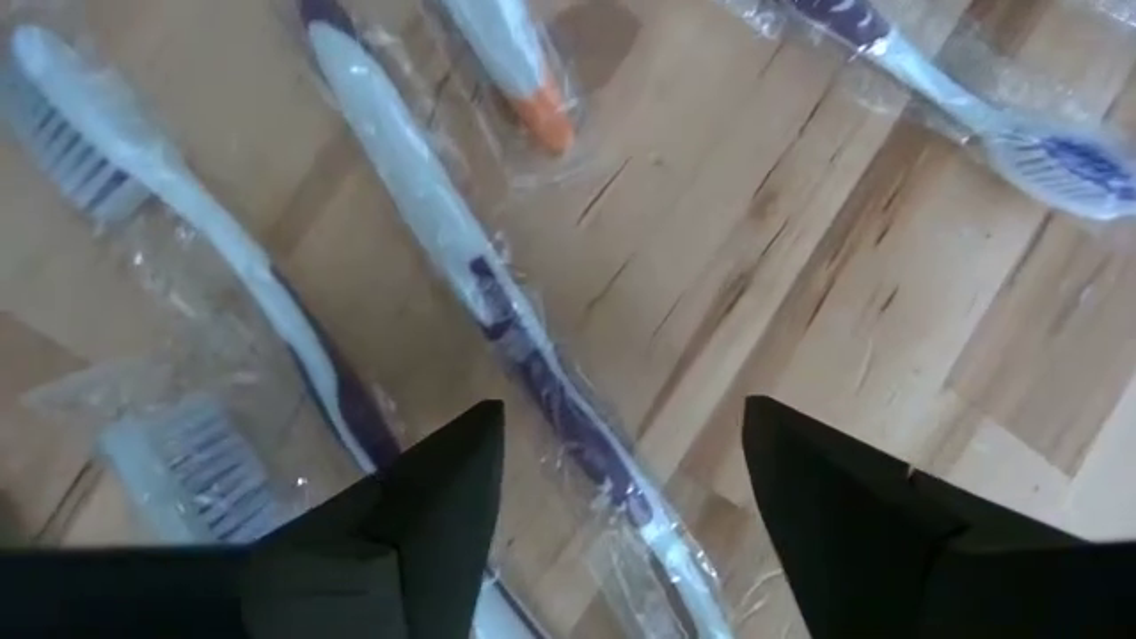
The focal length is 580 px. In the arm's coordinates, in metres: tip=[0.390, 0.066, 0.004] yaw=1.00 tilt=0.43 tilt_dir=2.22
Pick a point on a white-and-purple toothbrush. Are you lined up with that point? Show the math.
White-and-purple toothbrush: at (465, 267)
Going straight down, the gripper lands at: (622, 412)
Offset right in the image ≈ -0.032 m
Offset up in the image ≈ 0.028 m
Image right, in the arm's axes = (cos(yaw), sin(yaw)) = (cos(1.00), sin(1.00)) = (0.540, 0.841)
Image up, in the arm's axes = (-sin(yaw), cos(yaw)) = (-0.841, 0.540)
Move = offset right × image right + offset up × image up = -0.032 × (0.540, 0.841) + 0.028 × (-0.841, 0.540) = (-0.041, -0.012) m
Target = tip + move = (0.390, 0.066) + (-0.041, -0.012) = (0.349, 0.054) m
Length of the move = √((-0.041)² + (-0.012)²) = 0.043 m
Lined up (within 0.02 m)? 0.043 ≥ 0.02, so no
